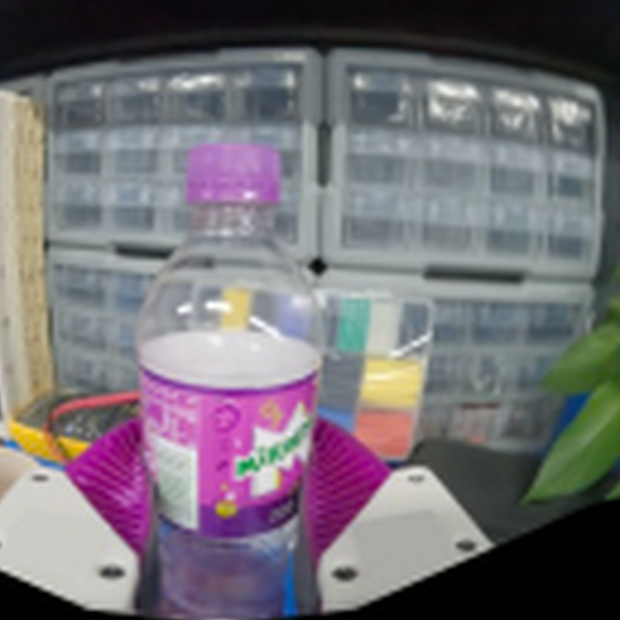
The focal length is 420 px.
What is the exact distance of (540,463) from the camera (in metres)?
0.284

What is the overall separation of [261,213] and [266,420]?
0.181 feet

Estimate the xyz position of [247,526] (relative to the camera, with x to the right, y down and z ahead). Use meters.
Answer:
(-0.015, 0.067, 0.115)

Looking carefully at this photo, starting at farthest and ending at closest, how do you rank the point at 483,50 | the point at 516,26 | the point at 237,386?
the point at 483,50 > the point at 516,26 > the point at 237,386

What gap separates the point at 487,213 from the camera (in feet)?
1.098

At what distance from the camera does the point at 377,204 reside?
0.334 meters

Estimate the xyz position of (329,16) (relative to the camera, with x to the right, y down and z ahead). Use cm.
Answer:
(3.5, -30.4, 36.7)

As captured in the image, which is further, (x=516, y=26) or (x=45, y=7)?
(x=516, y=26)

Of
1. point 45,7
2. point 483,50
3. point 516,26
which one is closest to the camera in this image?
point 45,7

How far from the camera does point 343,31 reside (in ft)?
1.360

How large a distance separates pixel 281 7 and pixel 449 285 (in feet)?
1.030

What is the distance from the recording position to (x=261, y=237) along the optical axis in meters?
0.112

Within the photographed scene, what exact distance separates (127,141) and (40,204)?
11.4 centimetres

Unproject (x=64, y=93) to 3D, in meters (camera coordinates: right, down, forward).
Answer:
(-0.237, -0.211, 0.324)

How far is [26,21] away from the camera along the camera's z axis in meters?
0.288

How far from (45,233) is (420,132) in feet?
1.225

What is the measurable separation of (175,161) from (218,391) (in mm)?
297

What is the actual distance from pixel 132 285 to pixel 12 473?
0.216 m

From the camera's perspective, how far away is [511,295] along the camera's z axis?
1.153ft

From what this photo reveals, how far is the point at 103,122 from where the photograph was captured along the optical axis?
0.331 metres

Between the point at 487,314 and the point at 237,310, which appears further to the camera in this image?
the point at 487,314

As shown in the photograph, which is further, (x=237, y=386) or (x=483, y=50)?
(x=483, y=50)

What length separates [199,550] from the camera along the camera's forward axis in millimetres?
118
